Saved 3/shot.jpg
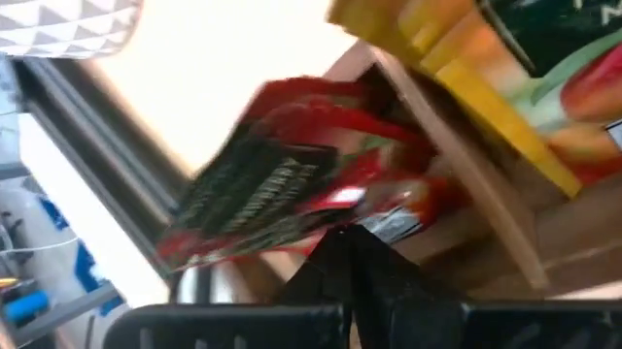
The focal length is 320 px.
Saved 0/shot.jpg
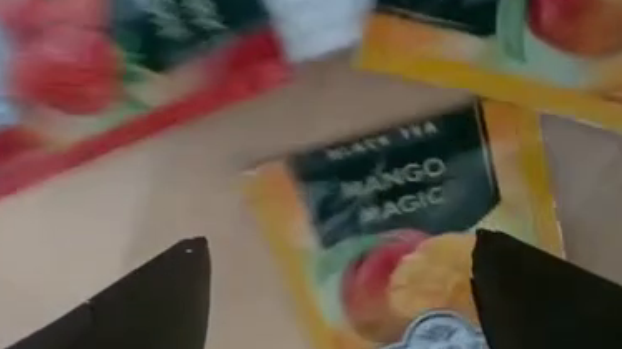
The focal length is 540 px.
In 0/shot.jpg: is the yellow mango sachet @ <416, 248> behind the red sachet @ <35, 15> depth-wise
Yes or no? Yes.
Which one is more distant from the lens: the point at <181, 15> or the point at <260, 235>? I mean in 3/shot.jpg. Of the point at <181, 15> and the point at <260, 235>, the one with the larger depth is the point at <181, 15>.
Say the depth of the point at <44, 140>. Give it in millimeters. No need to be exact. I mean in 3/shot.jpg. The camera sees the point at <44, 140> at a depth of 304 millimeters.
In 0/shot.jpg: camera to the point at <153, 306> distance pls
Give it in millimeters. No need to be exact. Looking through the camera, the point at <153, 306> is about 74 millimeters away.
